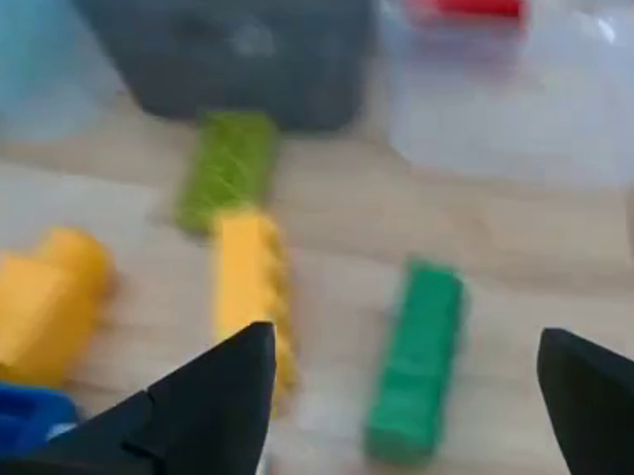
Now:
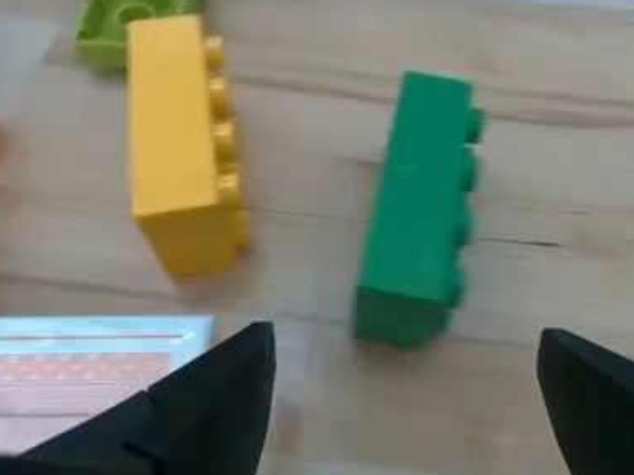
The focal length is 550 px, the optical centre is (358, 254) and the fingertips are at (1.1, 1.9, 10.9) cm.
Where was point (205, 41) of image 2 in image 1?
[266, 230]
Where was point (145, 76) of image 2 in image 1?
[226, 256]
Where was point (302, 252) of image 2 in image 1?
[333, 386]
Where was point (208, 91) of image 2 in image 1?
[268, 267]
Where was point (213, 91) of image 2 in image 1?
[272, 266]
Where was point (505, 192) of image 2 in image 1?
[491, 340]
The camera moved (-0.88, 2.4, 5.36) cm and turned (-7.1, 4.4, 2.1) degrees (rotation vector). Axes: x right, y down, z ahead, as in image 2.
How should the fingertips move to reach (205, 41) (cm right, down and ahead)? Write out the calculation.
Same point in image 1: (266, 230)
Lens distortion: small
With the camera's turn undone = (266, 230) rotated by (7.1, -4.4, -2.1) degrees = (218, 164)
Parallax in y = 164 - 41 = 123 px
Pixels from centre = 164 - 254 = -90 px
Depth = (focal length × move down - pixels from centre × move ahead) / parallax = (550 × 2.4 - (-90) × 5.36) / 123 = (1320 - (-482.4)) / 123 = 1802.4 / 123 = 14.7 cm
Right of the camera = (x - centre x) × depth / focal length = (205 - 358) × 14.7 / 550 = -4.1 cm
Down from the camera = (y - centre y) × depth / focal length = (41 - 254) × 14.7 / 550 = -5.7 cm
From the fingertips = (right, down, depth) - fingertips = (-4.1, -5.7, 14.7) - (1.1, 1.9, 10.9) = (-5.2, -7.6, 3.8) cm
Between the fingers? no
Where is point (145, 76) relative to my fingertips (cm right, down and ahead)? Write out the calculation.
Same point in image 1: (226, 256)
Lens distortion: small
With the camera's turn undone = (226, 256) rotated by (7.1, -4.4, -2.1) degrees = (178, 193)
Parallax in y = 193 - 76 = 117 px
Pixels from centre = 193 - 254 = -61 px
Depth = (focal length × move down - pixels from centre × move ahead) / parallax = (550 × 2.4 - (-61) × 5.36) / 117 = (1320 - (-326.96)) / 117 = 1646.96 / 117 = 14.1 cm
Right of the camera = (x - centre x) × depth / focal length = (145 - 358) × 14.1 / 550 = -5.5 cm
Down from the camera = (y - centre y) × depth / focal length = (76 - 254) × 14.1 / 550 = -4.6 cm
From the fingertips = (right, down, depth) - fingertips = (-5.5, -4.6, 14.1) - (1.1, 1.9, 10.9) = (-6.6, -6.5, 3.2) cm
Between the fingers? no
